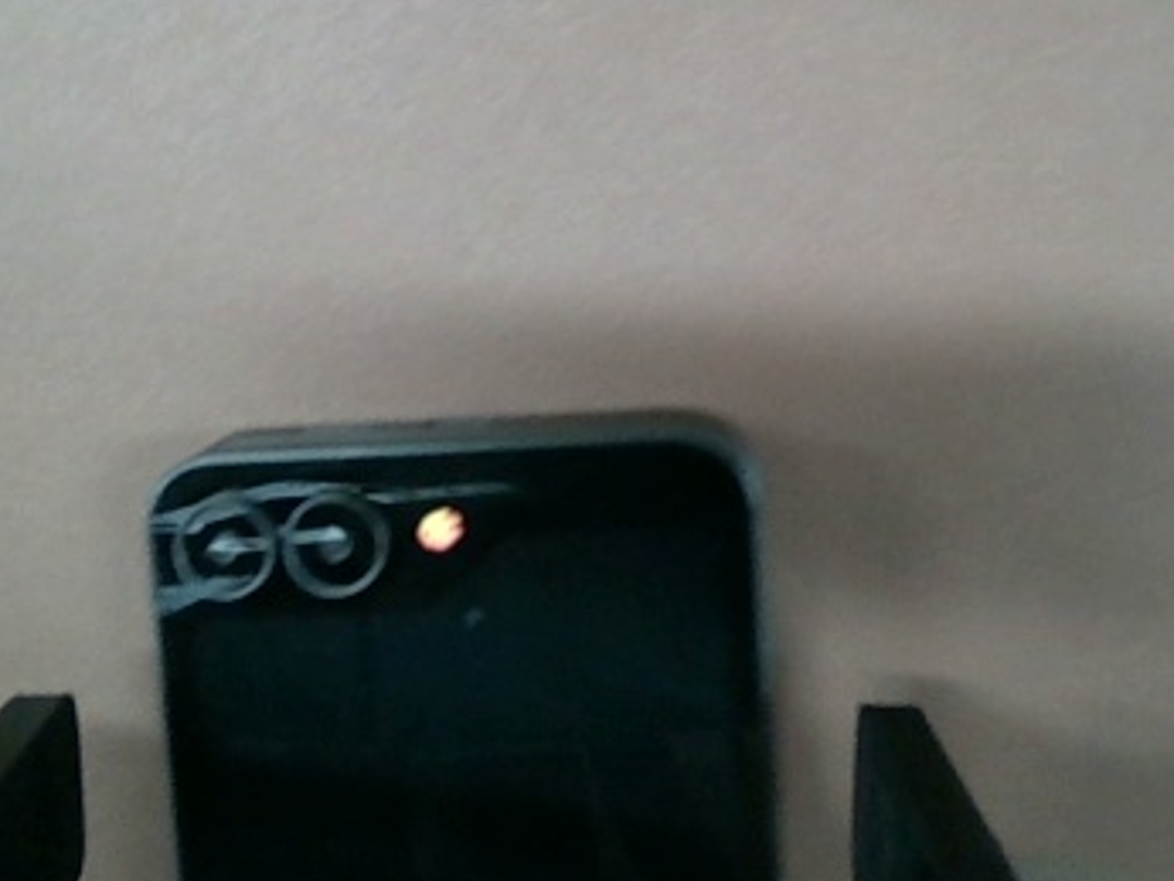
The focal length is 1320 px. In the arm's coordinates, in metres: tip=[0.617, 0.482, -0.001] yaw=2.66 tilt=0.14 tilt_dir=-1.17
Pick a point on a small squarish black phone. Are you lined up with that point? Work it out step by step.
Small squarish black phone: pixel (467, 746)
Going straight down, the gripper lands at: (479, 736)
Gap right in the picture ≈ 0.001 m
Gap up in the picture ≈ 0.003 m
Picture right, in the arm's axes = (cos(yaw), sin(yaw)) = (cos(2.66), sin(2.66)) = (-0.886, 0.463)
Picture up, in the arm's axes = (-sin(yaw), cos(yaw)) = (-0.463, -0.886)
Move = gap right × picture right + gap up × picture up = 0.001 × (-0.886, 0.463) + 0.003 × (-0.463, -0.886) = (-0.002, -0.002) m
Target = tip + move = (0.617, 0.482) + (-0.002, -0.002) = (0.615, 0.480) m
Distance to move = √((-0.002)² + (-0.002)²) = 0.003 m
Lined up (within 0.02 m)? 0.003 < 0.02, so yes
